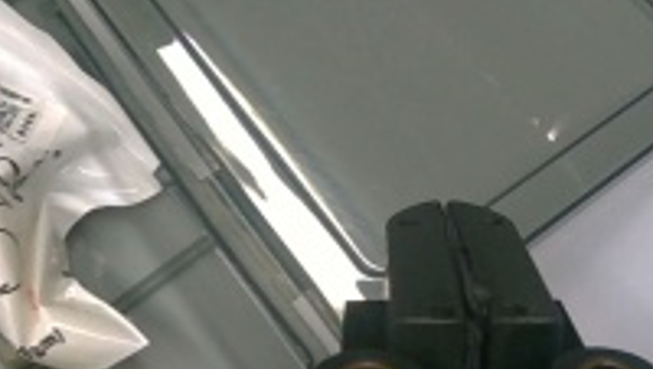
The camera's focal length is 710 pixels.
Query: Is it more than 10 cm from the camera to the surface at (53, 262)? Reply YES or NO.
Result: YES
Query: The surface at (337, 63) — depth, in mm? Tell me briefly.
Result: Looking through the camera, the surface at (337, 63) is about 191 mm away.
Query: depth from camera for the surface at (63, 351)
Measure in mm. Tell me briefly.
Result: The z-distance from the camera to the surface at (63, 351) is 149 mm.
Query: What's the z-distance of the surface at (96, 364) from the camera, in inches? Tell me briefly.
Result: The surface at (96, 364) sits 6.0 in from the camera.
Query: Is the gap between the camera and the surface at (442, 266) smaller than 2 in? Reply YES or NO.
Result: NO
